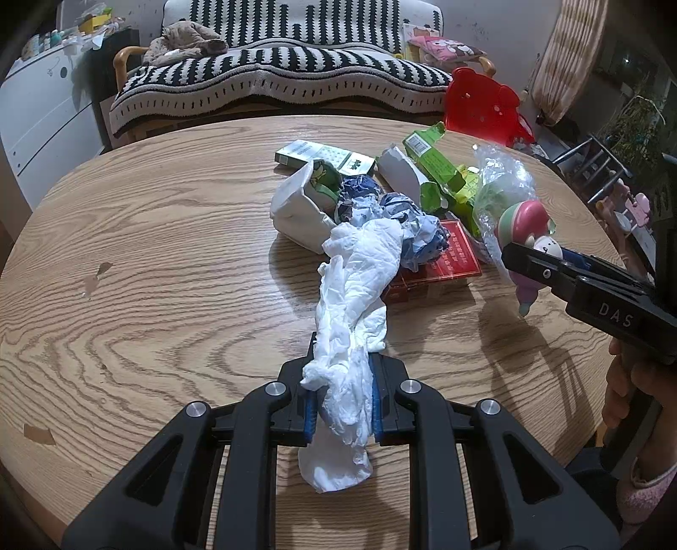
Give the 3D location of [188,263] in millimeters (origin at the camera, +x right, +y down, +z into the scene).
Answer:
(-121, -8, 184)

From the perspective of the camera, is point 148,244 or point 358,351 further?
point 148,244

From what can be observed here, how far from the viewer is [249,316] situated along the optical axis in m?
0.17

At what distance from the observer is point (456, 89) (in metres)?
0.75

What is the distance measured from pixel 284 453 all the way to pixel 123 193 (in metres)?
0.32

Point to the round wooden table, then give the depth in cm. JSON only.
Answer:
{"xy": [148, 254], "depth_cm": 18.3}

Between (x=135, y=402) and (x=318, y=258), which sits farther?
(x=318, y=258)

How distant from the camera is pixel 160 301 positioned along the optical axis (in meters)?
0.16

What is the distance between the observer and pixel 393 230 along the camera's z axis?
0.13 m

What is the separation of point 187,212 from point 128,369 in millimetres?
155

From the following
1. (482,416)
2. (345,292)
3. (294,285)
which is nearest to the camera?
(482,416)

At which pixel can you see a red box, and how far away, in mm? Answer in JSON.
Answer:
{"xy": [449, 262], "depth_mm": 187}

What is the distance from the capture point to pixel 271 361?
0.500ft

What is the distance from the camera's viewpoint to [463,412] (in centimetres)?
6.9

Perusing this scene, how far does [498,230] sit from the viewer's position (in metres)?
0.16

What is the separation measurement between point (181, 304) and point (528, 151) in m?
2.61

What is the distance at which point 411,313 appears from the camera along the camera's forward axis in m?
0.18

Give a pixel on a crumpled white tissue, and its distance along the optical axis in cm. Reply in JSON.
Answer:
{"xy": [358, 296], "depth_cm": 10.6}

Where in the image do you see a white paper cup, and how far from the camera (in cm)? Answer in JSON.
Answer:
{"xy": [303, 207], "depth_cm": 15.7}

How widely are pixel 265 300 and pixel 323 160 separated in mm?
109

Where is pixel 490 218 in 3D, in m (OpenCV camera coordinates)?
(0.123, -0.045, 0.183)
